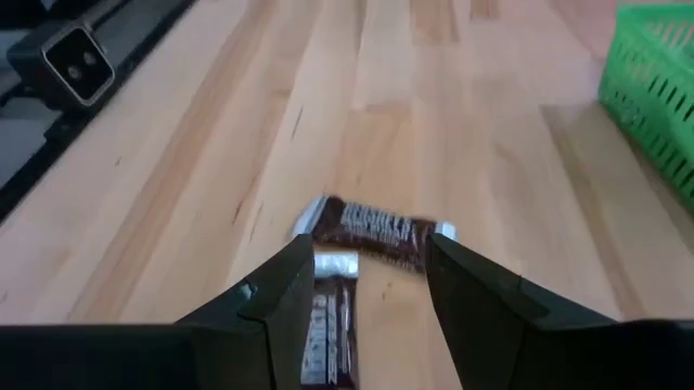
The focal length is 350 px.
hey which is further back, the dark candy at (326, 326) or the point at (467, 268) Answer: The dark candy at (326, 326).
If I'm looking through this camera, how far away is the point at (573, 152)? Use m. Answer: About 0.212 m.
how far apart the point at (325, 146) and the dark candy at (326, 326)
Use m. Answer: About 0.116 m.
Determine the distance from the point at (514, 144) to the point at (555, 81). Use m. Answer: About 0.082 m.
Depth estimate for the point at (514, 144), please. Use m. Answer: About 0.218 m.
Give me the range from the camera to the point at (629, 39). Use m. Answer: About 0.202 m.
